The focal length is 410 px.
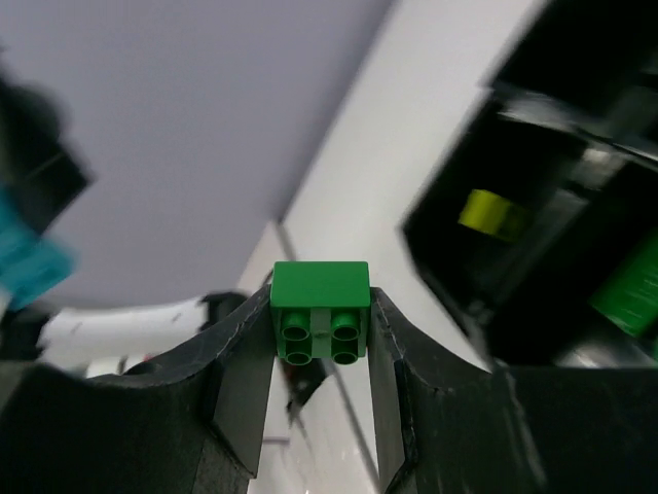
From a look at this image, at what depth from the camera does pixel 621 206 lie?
0.24 m

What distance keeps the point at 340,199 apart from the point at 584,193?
425mm

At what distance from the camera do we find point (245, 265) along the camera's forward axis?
2.961ft

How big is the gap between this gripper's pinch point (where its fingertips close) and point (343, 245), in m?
0.44

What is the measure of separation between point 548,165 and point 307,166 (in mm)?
532

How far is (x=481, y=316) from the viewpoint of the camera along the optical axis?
270 millimetres

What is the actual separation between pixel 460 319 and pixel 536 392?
12.30 inches

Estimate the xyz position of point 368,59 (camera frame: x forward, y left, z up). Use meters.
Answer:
(0.665, -0.052, 0.307)

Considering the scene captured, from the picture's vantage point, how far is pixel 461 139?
0.33 m

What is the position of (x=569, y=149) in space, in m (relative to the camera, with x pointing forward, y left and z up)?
(0.323, -0.187, 0.077)

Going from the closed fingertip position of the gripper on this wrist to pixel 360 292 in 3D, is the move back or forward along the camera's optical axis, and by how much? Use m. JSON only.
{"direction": "back", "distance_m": 0.019}

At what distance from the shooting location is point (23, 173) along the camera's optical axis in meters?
0.22

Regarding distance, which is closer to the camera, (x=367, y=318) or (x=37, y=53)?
(x=367, y=318)

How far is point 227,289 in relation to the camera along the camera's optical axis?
0.93 m

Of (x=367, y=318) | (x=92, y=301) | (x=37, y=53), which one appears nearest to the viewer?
(x=367, y=318)

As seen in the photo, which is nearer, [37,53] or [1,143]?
[1,143]

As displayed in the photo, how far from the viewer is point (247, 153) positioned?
75.7 centimetres

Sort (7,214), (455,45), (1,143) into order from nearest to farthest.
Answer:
1. (7,214)
2. (1,143)
3. (455,45)

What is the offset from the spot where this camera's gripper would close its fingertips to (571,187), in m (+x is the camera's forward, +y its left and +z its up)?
(0.088, -0.144, 0.052)

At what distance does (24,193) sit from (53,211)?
21 mm

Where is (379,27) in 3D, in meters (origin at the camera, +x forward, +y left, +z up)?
(0.693, -0.074, 0.376)

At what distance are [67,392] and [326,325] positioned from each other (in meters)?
0.10

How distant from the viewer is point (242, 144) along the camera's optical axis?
0.74 m

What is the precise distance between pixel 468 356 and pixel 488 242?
106 millimetres

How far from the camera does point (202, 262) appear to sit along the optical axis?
865 mm

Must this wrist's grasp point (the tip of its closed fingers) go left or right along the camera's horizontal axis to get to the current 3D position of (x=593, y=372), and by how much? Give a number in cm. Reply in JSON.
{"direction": "right", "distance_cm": 2.7}

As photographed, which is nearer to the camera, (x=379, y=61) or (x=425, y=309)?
(x=425, y=309)
